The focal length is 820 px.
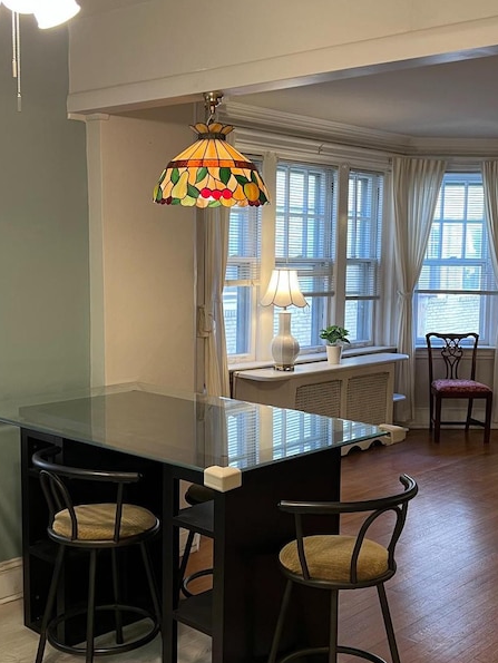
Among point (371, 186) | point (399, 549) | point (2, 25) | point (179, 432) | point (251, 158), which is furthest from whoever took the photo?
point (371, 186)

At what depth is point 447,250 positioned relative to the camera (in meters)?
7.40

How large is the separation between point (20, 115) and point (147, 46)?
0.70m

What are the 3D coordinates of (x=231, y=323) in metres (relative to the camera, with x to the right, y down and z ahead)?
(-0.13, -0.06, 5.88)

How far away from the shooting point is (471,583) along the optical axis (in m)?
3.98

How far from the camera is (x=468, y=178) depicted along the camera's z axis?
23.9 feet

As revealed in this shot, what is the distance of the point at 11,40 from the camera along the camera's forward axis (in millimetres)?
3659

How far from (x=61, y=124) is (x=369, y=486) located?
3.13 metres

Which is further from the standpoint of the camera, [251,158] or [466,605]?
[251,158]

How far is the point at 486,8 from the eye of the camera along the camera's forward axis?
7.61 feet

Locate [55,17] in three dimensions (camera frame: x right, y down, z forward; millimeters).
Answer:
(-514, -835, 2223)

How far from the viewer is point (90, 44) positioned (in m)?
3.69

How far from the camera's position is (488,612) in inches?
144

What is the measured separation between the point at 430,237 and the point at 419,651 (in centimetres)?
470

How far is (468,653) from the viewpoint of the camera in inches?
129

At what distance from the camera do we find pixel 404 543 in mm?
4504

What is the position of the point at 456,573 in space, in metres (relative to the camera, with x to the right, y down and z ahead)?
(1.04, 1.22, 4.10)

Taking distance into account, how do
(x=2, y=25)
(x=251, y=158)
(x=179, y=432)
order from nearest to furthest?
(x=179, y=432)
(x=2, y=25)
(x=251, y=158)

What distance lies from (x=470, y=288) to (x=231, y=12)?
494 centimetres

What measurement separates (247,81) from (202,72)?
26 cm

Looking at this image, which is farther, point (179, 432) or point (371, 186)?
point (371, 186)

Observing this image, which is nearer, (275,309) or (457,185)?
(275,309)

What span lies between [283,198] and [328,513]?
4026 mm
